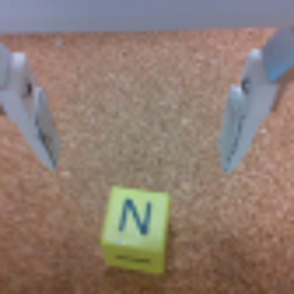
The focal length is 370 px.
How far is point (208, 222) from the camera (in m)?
0.236
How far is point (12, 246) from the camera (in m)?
0.228
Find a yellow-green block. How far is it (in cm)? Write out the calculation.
Position in the image: (134, 232)
Endpoints: (107, 225), (166, 234)
Size in the image = √((166 − 107)² + (234 − 225)²) = 60 px
Physical size ≈ 3.2 cm
Depth = focal length × physical size ÷ size in the image = 370 × 3.2 ÷ 60 = 19.7 cm
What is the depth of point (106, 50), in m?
0.335
